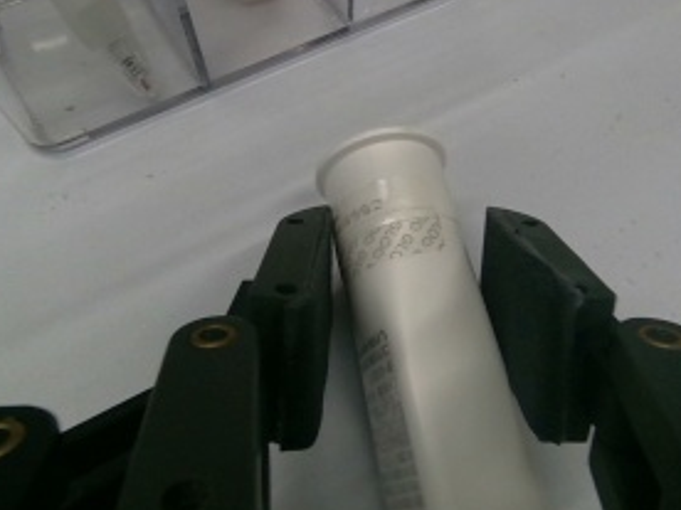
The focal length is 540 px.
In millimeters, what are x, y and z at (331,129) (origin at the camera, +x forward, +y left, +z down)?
(133, 2, -31)

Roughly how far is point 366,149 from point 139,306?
0.192 feet

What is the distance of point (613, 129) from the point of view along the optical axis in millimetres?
130

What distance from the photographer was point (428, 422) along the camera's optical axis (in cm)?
7.6

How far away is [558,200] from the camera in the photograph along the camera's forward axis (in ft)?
0.399

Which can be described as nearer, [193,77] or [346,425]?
[346,425]

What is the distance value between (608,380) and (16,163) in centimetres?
13.5

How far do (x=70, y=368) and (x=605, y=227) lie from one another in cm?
11.8

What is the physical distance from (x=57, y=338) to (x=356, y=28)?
10.8 centimetres

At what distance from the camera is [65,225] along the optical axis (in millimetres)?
124

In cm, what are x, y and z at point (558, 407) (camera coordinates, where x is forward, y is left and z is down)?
(7.5, -3.1, 2.2)

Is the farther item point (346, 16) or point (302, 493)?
point (346, 16)

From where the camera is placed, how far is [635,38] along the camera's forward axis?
14.4 centimetres

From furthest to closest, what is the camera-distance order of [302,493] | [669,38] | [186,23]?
[669,38], [186,23], [302,493]

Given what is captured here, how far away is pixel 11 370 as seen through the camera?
4.33 inches

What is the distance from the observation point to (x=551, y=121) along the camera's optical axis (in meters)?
0.132

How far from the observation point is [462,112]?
0.134 metres

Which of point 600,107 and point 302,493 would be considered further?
point 600,107

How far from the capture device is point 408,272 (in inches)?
3.36

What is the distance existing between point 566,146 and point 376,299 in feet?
0.243

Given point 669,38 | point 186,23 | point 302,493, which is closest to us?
point 302,493

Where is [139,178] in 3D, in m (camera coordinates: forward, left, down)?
(0.129, 0.047, -0.018)

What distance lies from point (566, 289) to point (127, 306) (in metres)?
0.087
